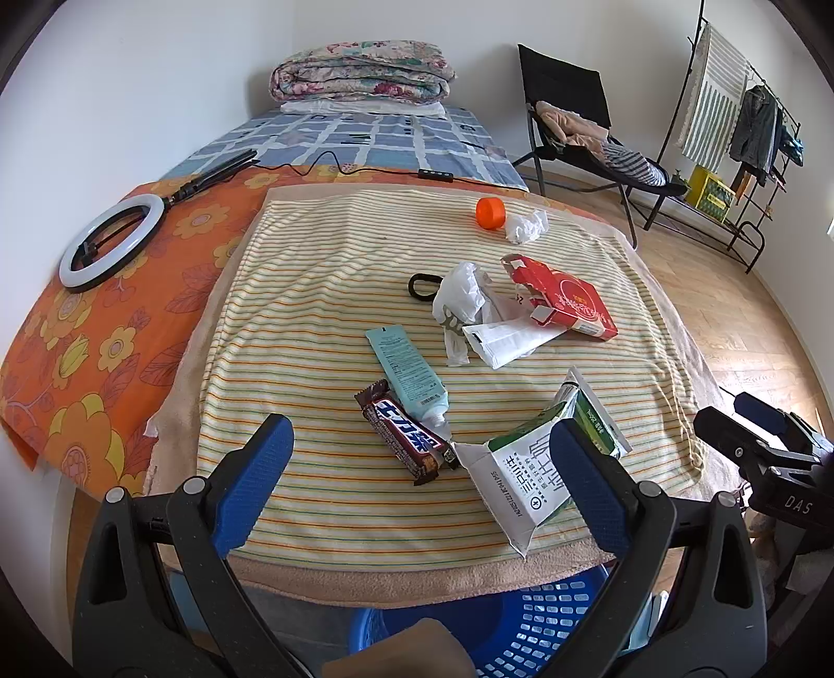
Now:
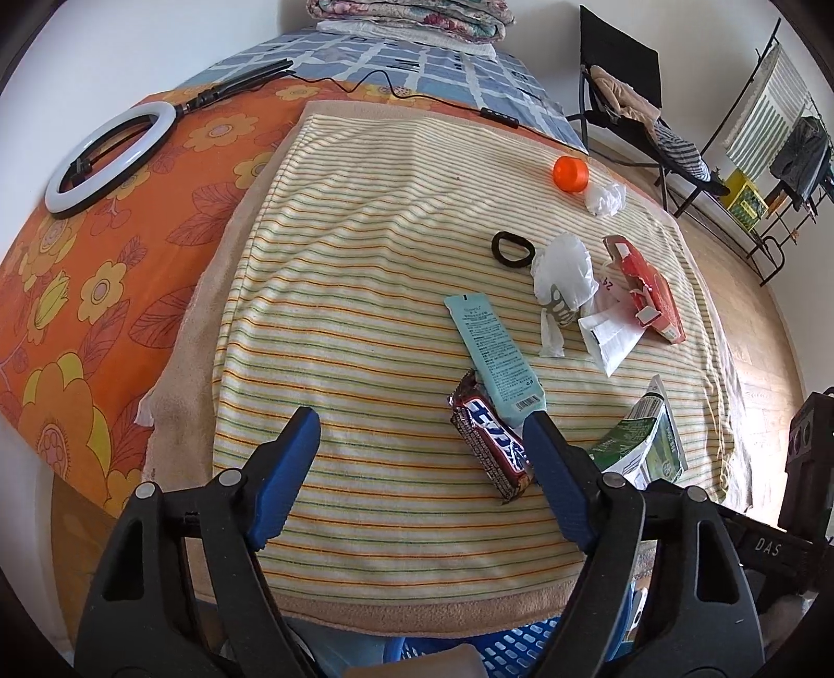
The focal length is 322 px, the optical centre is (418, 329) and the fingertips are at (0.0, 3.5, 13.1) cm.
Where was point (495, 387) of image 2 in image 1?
[403, 391]
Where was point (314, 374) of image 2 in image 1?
[268, 392]
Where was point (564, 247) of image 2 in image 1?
[452, 274]
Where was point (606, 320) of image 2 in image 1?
[502, 325]
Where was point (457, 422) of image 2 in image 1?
[368, 416]
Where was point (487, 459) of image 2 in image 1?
[393, 443]
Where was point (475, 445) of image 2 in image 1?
[382, 433]
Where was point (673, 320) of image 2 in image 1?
[593, 317]
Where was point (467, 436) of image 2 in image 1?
[376, 427]
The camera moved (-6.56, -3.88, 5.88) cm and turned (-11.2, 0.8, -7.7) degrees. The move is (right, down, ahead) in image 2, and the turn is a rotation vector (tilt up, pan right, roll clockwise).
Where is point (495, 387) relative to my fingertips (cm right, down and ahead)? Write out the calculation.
Match in image 1: (403, 391)
Lens distortion: small
Corrected for the turn = (403, 391) rotated by (11.2, -0.8, 7.7) degrees = (395, 325)
Disparity in x = 395 - 495 = -100 px
Pixels from centre = 395 - 418 = -23 px
Depth = (focal length * move right - pixels from centre * move ahead) / disparity = (322 * (-6.56) - (-23) * 5.88) / (-100) = (-2112.32 - (-135.24)) / (-100) = -1977.08 / (-100) = 19.8 cm
Right of the camera ~ 4.9 cm
Down from the camera ~ 3.7 cm
From the fingertips = (right, down, depth) - fingertips = (4.9, 3.7, 19.8) - (0.0, 3.5, 13.1) = (4.9, 0.2, 6.7) cm
If I closed now, would that point be between the fingertips? no
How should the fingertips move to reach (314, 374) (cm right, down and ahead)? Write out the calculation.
Match in image 1: (268, 392)
Lens distortion: small
Corrected for the turn = (268, 392) rotated by (11.2, -0.8, 7.7) degrees = (262, 308)
Disparity in y = 308 - 374 = -66 px
Pixels from centre = 308 - 329 = -21 px
Depth = (focal length * move down - pixels from centre * move ahead) / disparity = (322 * (-3.88) - (-21) * 5.88) / (-66) = (-1249.36 - (-123.48)) / (-66) = -1125.88 / (-66) = 17.1 cm
Right of the camera ~ -5.7 cm
Down from the camera ~ 2.5 cm
From the fingertips = (right, down, depth) - fingertips = (-5.7, 2.5, 17.1) - (0.0, 3.5, 13.1) = (-5.7, -1.0, 4.0) cm
If I closed now, would that point be between the fingertips? no
